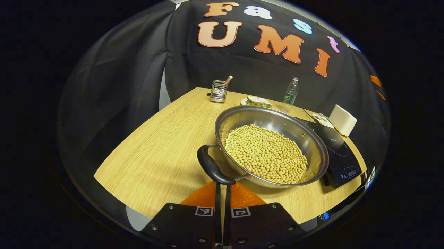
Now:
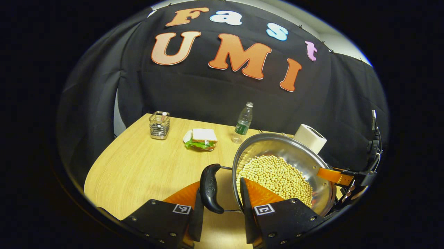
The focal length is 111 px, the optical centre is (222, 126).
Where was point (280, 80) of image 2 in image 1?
[314, 66]
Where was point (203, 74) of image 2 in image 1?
[250, 55]
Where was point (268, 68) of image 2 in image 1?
[303, 55]
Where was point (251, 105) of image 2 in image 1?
[296, 79]
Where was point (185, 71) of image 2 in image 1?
[233, 52]
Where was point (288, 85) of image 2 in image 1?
[321, 71]
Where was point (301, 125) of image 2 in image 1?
[336, 105]
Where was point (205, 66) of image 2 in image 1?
[251, 49]
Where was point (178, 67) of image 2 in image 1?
[226, 49]
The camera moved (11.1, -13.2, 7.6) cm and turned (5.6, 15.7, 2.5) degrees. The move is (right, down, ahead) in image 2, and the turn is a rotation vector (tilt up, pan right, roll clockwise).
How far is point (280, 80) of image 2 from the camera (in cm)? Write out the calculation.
In image 1: (314, 66)
Lens distortion: too large to triangulate
Depth ~ 63.1 cm
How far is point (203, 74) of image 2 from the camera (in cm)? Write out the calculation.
In image 1: (250, 55)
Lens distortion: too large to triangulate
Depth ~ 59.8 cm
